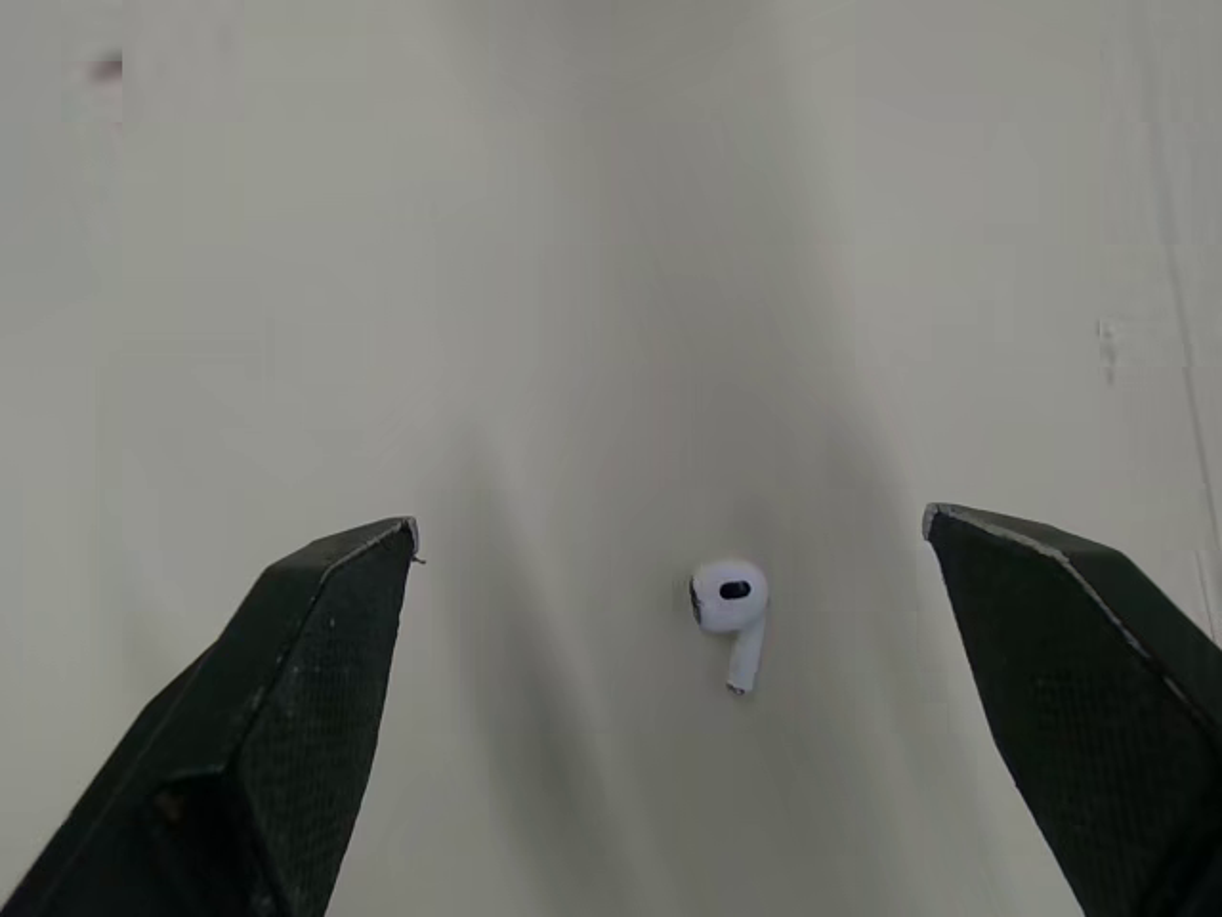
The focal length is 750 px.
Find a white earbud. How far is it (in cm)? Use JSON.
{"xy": [728, 591], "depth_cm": 14.6}
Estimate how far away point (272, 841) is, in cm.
6.2
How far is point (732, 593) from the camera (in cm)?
14.6
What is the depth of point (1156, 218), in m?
0.163
